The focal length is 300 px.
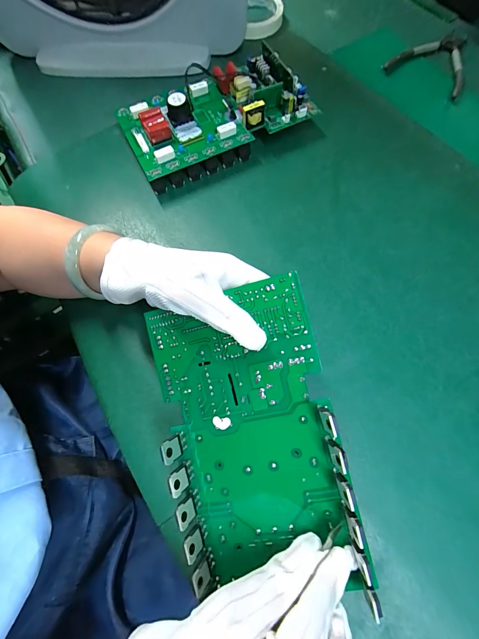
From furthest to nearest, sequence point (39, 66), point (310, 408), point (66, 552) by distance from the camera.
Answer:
point (39, 66), point (66, 552), point (310, 408)

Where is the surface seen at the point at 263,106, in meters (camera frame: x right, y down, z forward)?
(0.028, -0.247, 0.346)

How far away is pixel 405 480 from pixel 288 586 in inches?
5.43

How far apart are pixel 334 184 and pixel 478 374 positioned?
0.264 m

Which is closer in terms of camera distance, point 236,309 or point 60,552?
point 236,309

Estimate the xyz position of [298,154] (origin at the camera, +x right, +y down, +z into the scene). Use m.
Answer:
(0.077, -0.218, 0.393)

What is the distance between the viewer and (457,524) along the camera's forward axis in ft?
0.819

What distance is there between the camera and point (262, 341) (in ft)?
0.689

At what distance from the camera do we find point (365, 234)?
0.352m

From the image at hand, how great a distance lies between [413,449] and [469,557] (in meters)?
0.087

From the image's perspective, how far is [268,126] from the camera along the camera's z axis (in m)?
0.366

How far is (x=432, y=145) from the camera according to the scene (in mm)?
396

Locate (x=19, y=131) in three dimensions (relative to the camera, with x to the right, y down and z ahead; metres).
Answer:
(-0.298, -0.255, 0.405)

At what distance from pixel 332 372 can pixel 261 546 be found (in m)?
0.152

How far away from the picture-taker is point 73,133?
15.97 inches

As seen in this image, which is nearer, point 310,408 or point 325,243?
point 310,408

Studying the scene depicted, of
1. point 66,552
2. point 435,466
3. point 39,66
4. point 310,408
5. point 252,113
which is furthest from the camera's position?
point 39,66

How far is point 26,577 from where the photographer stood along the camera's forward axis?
226mm

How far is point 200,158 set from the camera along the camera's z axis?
351 mm

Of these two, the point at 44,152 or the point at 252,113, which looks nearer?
the point at 252,113

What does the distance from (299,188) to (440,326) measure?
0.227 meters

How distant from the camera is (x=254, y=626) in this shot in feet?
0.548

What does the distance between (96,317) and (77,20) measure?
41.4 cm
